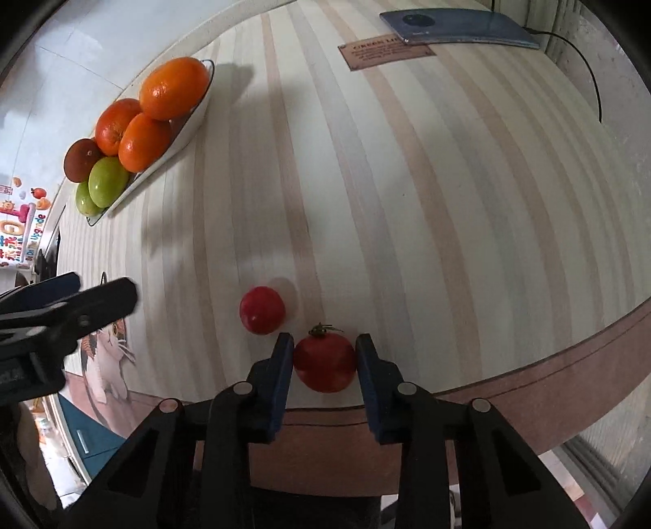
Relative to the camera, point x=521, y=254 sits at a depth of 10.6 centimetres.
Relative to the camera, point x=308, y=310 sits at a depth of 14.1 centimetres.
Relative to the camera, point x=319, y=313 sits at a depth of 13.9 centimetres.
